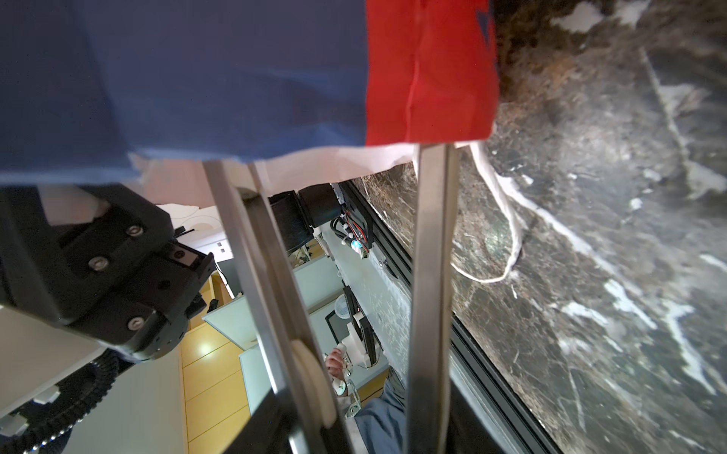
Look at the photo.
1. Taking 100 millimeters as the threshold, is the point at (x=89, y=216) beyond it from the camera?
yes
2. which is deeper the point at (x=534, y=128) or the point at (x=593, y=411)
the point at (x=593, y=411)
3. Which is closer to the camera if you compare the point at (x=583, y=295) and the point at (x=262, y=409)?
the point at (x=262, y=409)
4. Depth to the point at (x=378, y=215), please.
approx. 323 millimeters
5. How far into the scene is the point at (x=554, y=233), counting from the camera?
approx. 119 millimeters
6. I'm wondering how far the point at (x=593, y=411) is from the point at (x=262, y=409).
approx. 179 millimeters
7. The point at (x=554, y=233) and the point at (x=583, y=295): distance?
approx. 30 millimeters
